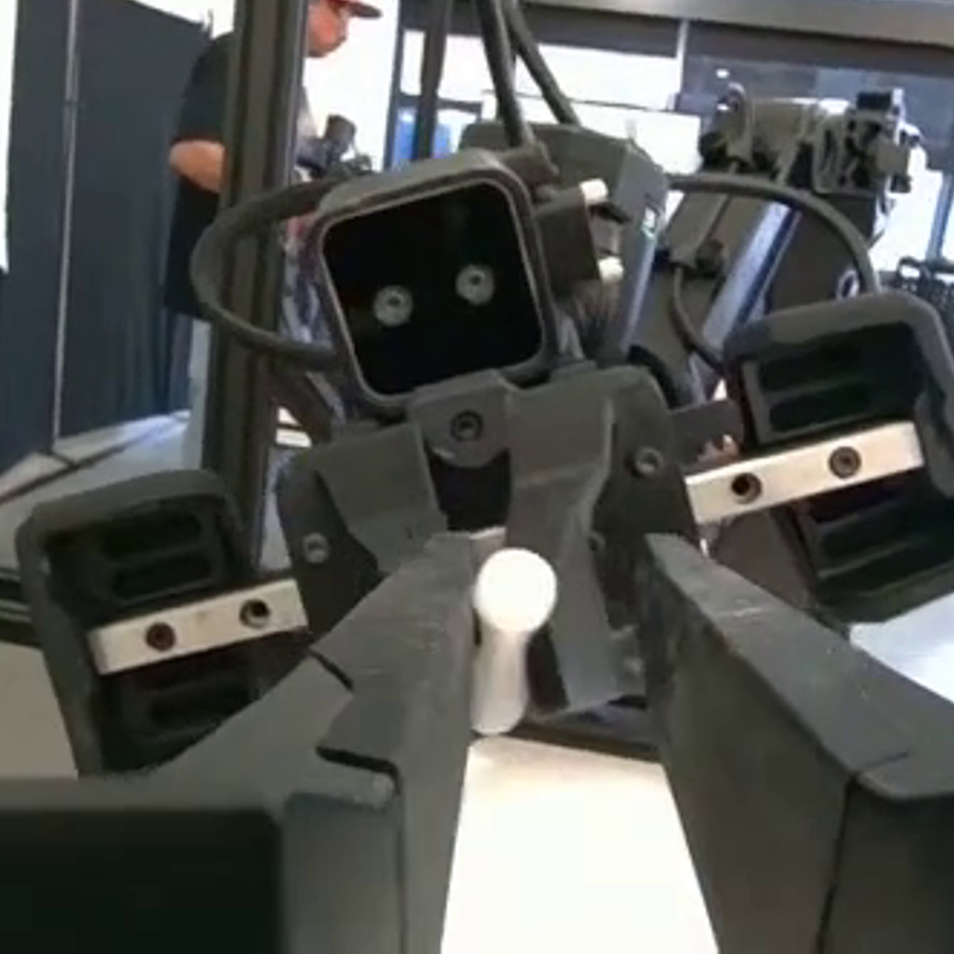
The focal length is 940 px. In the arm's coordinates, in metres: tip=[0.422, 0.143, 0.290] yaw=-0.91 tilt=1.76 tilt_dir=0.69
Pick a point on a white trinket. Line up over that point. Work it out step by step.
White trinket: at (514, 603)
Spot straight below the gripper: (561, 691)
Error right in the picture ≈ -0.008 m
Error up in the picture ≈ -0.005 m, ignoring height (the point only appears above the landing spot because of the viewpoint)
Picture right, in the arm's axes = (cos(yaw), sin(yaw)) = (cos(-0.91), sin(-0.91)) = (0.614, -0.790)
Picture up, in the arm's axes = (-sin(yaw), cos(yaw)) = (0.790, 0.614)
Move = error right × picture right + error up × picture up = -0.008 × (0.614, -0.790) + (-0.005) × (0.790, 0.614) = (-0.009, 0.003) m
Goal = tip + move = (0.422, 0.143) + (-0.009, 0.003) = (0.413, 0.146) m
Length of the move = √((-0.009)² + 0.003²) = 0.009 m
Already lined up (within 0.02 m)? 0.009 < 0.02, so yes
